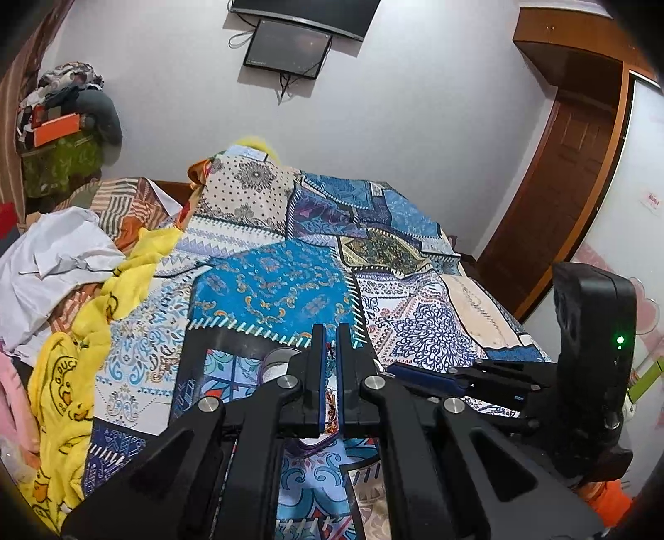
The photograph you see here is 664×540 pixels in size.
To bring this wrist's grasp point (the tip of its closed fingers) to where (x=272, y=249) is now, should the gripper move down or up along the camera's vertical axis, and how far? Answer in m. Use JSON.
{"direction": "up", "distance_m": 0.064}

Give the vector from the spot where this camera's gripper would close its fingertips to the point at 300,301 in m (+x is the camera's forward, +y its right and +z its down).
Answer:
(0.200, -0.043, 0.009)

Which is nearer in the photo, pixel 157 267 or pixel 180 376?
pixel 180 376

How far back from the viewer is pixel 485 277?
204.6 cm

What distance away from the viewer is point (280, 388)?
0.249 feet

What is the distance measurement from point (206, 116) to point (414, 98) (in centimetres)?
122.9

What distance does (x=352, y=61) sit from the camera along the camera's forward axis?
1074 mm

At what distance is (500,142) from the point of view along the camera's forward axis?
153.9 cm

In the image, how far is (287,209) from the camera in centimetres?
62.3

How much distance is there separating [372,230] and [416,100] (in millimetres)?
1243

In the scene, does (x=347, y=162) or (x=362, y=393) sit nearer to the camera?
(x=362, y=393)

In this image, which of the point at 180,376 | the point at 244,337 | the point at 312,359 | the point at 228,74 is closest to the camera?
the point at 312,359

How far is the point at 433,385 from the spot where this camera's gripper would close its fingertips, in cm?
7.5

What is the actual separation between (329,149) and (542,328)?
5.227ft

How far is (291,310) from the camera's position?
0.317 m

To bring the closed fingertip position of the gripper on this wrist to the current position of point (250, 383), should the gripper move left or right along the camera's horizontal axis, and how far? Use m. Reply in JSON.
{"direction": "left", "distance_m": 0.081}

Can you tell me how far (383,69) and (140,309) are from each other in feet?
5.178

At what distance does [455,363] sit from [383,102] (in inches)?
58.75

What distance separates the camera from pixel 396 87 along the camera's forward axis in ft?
3.977

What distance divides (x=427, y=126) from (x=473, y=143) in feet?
1.456

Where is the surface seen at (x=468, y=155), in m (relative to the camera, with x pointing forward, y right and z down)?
(1.579, 1.013, -0.842)

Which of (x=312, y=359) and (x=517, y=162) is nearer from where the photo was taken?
(x=312, y=359)

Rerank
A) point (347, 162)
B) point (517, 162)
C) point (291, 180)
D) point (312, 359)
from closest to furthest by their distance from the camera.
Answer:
1. point (312, 359)
2. point (291, 180)
3. point (347, 162)
4. point (517, 162)

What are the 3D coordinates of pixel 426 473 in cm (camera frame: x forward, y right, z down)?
(4.2, 2.2, 4.7)

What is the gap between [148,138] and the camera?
1.055 metres

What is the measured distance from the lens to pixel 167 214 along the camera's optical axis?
2.510 feet

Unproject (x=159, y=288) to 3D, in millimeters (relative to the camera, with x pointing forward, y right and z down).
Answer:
(316, -258, 30)
